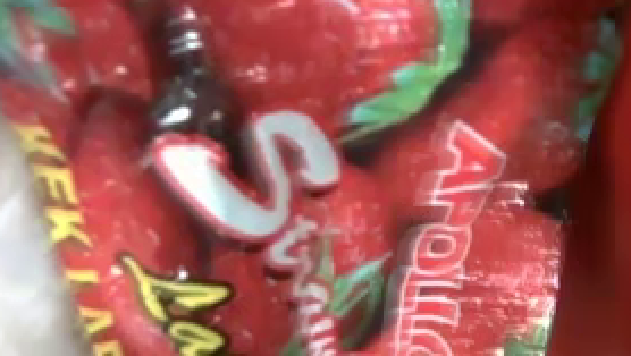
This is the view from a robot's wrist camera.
Operator: Pixel (268, 311) is how far from the camera?
(1) 8.6 cm
(2) 3.3 cm
(3) 2.0 cm
(4) 5.3 cm
Robot: (1)
Operator: Which is the closer of the two, pixel (64, 343) or pixel (484, 30)?
(1) pixel (64, 343)
(2) pixel (484, 30)
Robot: (2)
Operator: Distance of pixel (582, 236) from the lens?
(1) 6.0 cm
(2) 8.5 cm
Robot: (2)
Operator: Please verify whether the lens is less than 5.1 cm from pixel (529, 71).
(1) No
(2) Yes
Robot: (1)
